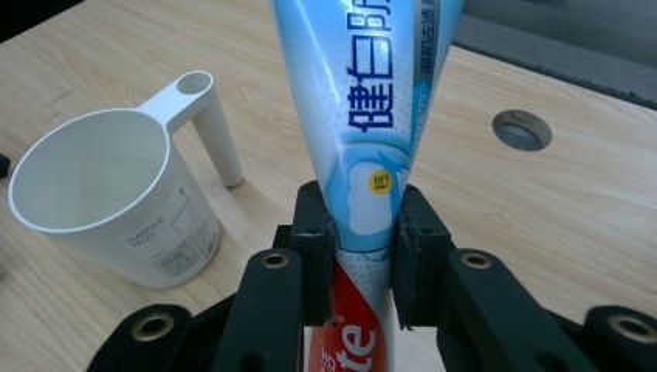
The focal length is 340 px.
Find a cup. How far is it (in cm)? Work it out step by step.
Position in the image: (106, 192)
Edge pixels: (99, 112), (169, 286)
Size in the image = √((169 − 99)² + (286 − 112)²) = 188 px
Real size ≈ 11.3 cm
Distance from the camera = focal length × real size ÷ size in the image = 340 × 11.3 ÷ 188 = 20.4 cm
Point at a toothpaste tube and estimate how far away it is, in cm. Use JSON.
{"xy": [366, 47], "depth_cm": 7.3}
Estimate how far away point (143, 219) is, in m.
0.16
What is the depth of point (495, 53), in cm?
125.0
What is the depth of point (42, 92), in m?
0.34
